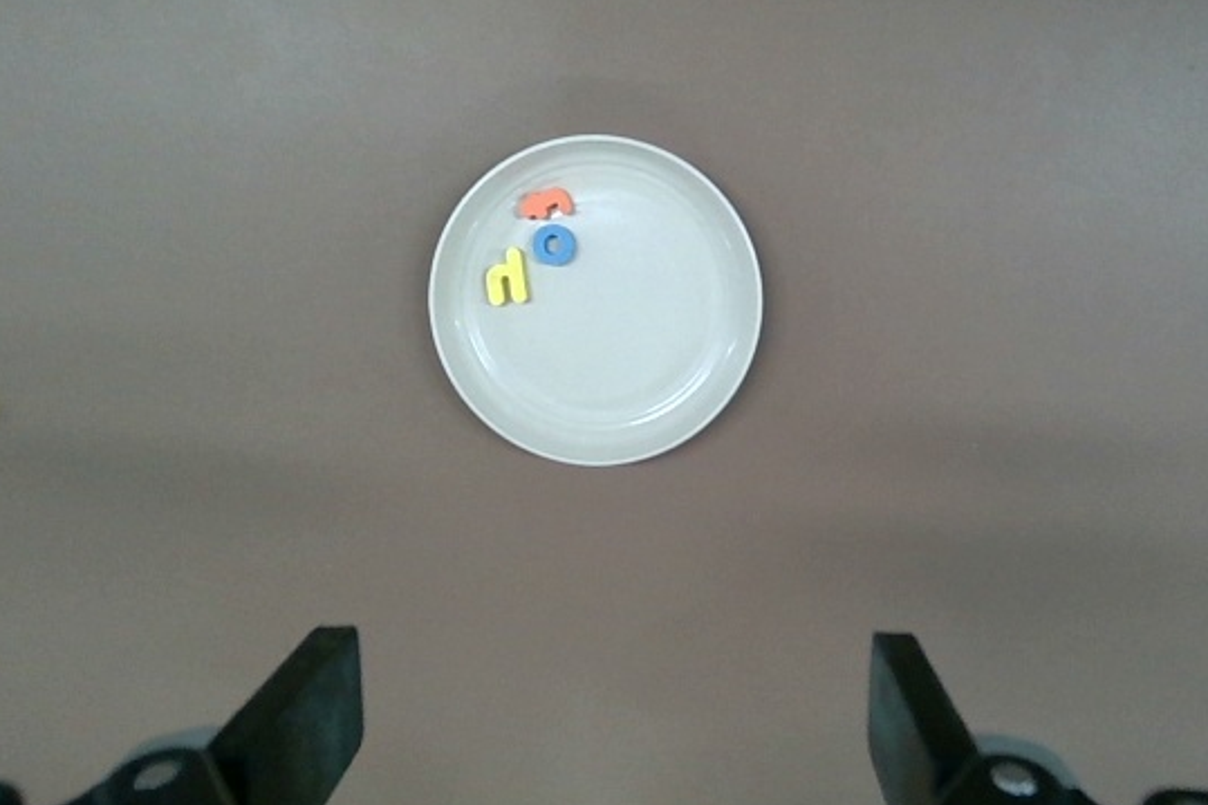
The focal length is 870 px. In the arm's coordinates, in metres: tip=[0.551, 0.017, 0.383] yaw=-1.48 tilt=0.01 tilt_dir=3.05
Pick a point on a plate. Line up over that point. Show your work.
Plate: at (621, 353)
Spot straight below the gripper: (658, 354)
Offset right in the image ≈ -0.022 m
Offset up in the image ≈ 0.001 m
Image right, in the arm's axes = (cos(yaw), sin(yaw)) = (cos(-1.48), sin(-1.48)) = (0.091, -0.996)
Image up, in the arm's axes = (-sin(yaw), cos(yaw)) = (0.996, 0.091)
Move = offset right × image right + offset up × image up = -0.022 × (0.091, -0.996) + 0.001 × (0.996, 0.091) = (-0.001, 0.022) m
Target = tip + move = (0.551, 0.017) + (-0.001, 0.022) = (0.550, 0.039) m
Distance to move = √((-0.001)² + 0.022²) = 0.022 m
Lined up already (within 0.02 m)? 0.022 ≥ 0.02, so no
